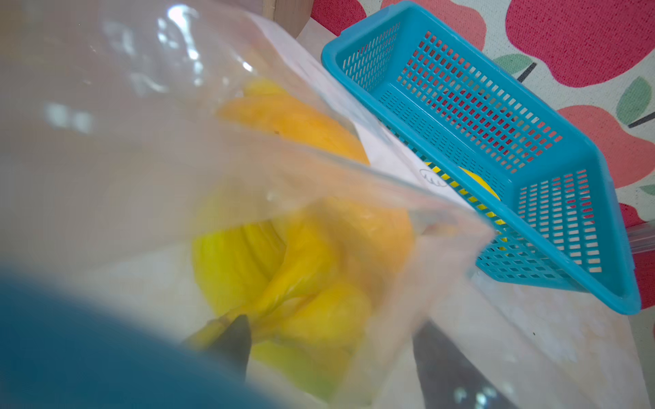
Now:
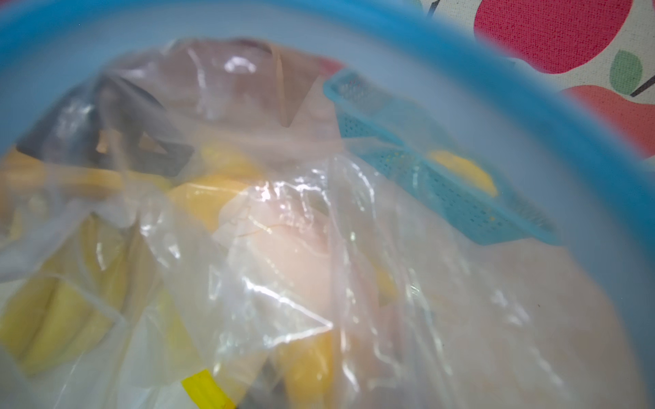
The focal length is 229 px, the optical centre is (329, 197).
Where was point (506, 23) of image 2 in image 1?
[544, 14]
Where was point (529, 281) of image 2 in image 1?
[525, 307]
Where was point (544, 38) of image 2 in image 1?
[575, 43]
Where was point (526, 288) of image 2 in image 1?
[524, 315]
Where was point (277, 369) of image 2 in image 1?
moved
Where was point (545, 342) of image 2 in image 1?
[541, 377]
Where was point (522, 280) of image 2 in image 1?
[519, 305]
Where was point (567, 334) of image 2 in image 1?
[557, 367]
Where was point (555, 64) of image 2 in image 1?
[575, 76]
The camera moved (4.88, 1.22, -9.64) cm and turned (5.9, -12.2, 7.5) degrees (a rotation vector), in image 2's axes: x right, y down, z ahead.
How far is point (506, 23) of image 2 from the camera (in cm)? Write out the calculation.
Match in image 1: (544, 14)
Lens distortion: small, but non-square pixels can throw off triangulation
Depth ≈ 38.8 cm
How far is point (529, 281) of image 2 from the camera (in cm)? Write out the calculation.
Match in image 1: (525, 307)
Lens distortion: small, but non-square pixels can throw off triangulation
Depth ≈ 31.8 cm
